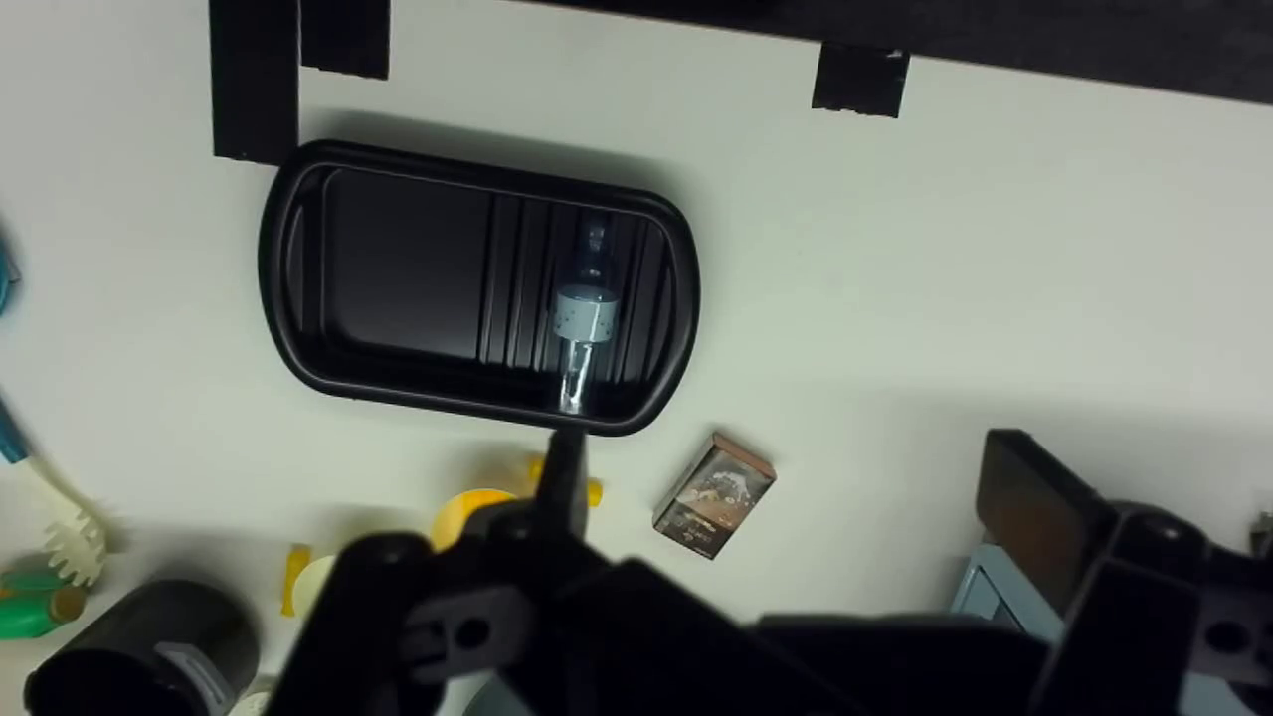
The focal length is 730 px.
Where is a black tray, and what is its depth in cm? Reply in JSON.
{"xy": [418, 242], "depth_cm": 44.3}
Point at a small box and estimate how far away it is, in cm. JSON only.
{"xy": [722, 485], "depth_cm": 47.3}
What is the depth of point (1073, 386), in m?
0.465
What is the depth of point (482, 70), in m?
0.408
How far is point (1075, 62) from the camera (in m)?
0.399
